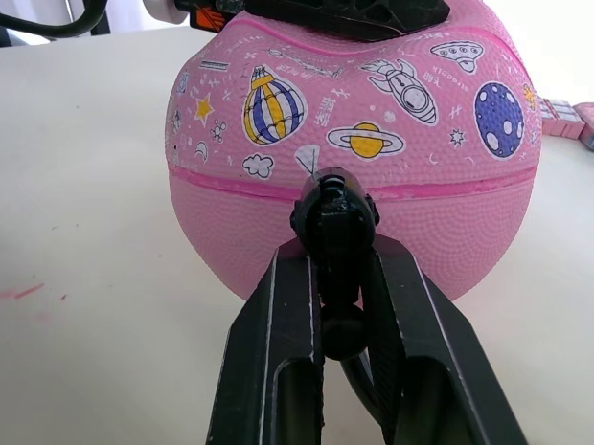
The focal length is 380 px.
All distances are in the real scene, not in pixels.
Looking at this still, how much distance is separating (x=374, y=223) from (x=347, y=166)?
30 mm

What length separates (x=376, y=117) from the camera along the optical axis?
0.108 meters

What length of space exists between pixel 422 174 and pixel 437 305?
5.1 cm

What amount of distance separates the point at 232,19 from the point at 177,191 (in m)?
0.069

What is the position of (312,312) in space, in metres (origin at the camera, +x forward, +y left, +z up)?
(0.066, -0.003, -0.016)

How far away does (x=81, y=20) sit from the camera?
17.8 cm

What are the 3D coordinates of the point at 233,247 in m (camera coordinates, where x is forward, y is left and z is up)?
(0.131, 0.022, -0.009)

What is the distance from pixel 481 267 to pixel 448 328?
0.266ft

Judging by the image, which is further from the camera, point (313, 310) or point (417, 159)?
point (417, 159)

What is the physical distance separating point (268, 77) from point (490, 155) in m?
0.074

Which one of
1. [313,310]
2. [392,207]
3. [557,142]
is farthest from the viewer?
[557,142]

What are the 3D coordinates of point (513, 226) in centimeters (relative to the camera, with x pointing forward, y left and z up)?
(13.4, -7.8, -0.1)

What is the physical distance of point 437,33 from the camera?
125 millimetres

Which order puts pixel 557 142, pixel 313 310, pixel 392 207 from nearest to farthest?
pixel 313 310 < pixel 392 207 < pixel 557 142

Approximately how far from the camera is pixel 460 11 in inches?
5.18

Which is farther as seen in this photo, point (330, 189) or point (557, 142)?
point (557, 142)

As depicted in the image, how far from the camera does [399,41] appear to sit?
12.6cm

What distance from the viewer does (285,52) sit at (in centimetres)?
12.6

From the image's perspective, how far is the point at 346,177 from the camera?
0.086 m

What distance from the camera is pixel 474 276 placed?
0.441ft

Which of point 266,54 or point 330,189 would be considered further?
point 266,54

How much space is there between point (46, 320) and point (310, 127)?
0.192 metres

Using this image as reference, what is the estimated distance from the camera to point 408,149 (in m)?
0.107
